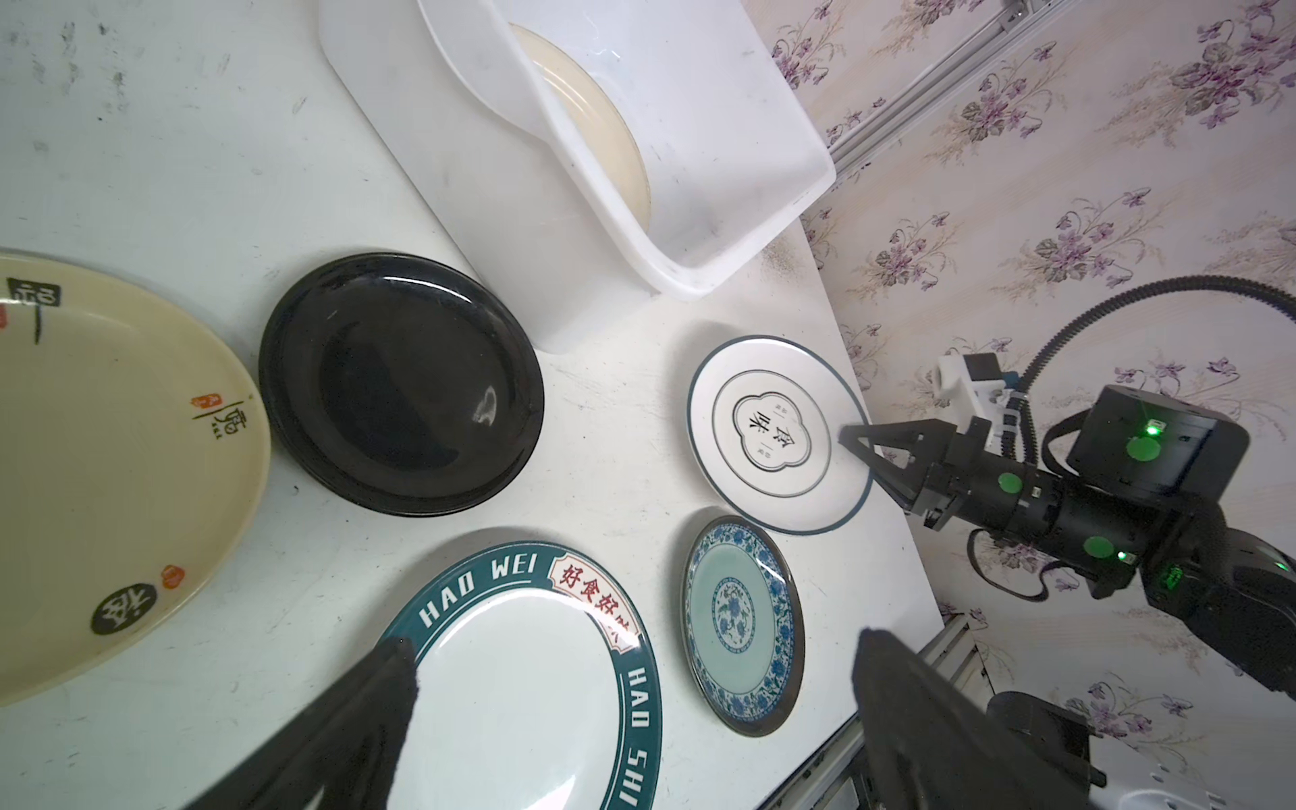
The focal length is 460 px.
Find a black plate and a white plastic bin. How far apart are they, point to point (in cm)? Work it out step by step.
Black plate: at (402, 386), depth ≈ 26.5 cm
White plastic bin: at (456, 99), depth ≈ 25.0 cm
Gap across the image ≈ 15.1 cm
Depth gap = 26.5 - 25.0 = 1.5 cm
Straight-line distance = √(gap across the image² + depth gap²) = √(15.1² + 1.5²) = 15.2 cm
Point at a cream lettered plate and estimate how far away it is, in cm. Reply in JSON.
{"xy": [132, 417], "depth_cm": 19.1}
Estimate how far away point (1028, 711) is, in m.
0.391
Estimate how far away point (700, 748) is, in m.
0.319
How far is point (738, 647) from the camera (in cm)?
36.8
